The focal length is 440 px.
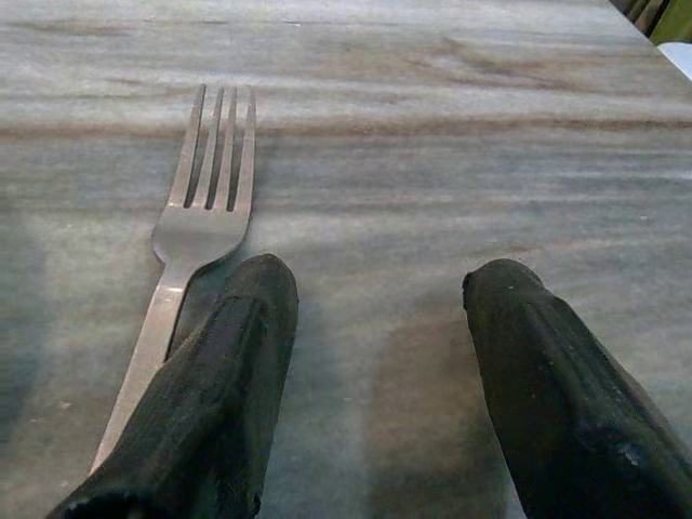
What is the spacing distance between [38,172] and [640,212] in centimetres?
17.3

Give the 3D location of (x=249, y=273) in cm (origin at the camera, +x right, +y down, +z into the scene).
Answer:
(-2.2, 0.5, 9.9)

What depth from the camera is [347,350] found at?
9.3 cm

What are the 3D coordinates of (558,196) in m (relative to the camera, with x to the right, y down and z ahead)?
(0.065, -0.017, 0.134)

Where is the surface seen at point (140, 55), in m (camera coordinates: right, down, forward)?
(-0.074, -0.071, 0.158)

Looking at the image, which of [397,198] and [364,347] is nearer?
[364,347]

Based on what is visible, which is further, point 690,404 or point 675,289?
point 675,289

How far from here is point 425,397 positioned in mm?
89

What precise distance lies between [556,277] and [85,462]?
0.11 m

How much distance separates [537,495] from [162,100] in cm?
14.6

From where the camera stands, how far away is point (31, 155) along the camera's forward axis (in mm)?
119

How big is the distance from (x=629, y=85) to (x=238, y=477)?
8.43 inches

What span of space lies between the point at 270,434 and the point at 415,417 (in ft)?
0.09

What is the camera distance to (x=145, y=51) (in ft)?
0.53

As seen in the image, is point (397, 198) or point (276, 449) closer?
point (276, 449)

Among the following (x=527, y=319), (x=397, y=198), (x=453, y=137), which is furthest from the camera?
(x=453, y=137)

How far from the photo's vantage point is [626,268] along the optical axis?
11.8 cm

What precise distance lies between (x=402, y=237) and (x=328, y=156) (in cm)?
3.7

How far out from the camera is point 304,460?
0.08 m

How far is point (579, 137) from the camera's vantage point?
0.16 metres

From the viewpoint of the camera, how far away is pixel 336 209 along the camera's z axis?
0.12m

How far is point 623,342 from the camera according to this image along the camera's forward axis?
0.10 m

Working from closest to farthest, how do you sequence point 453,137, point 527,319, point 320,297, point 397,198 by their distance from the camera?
point 527,319 < point 320,297 < point 397,198 < point 453,137
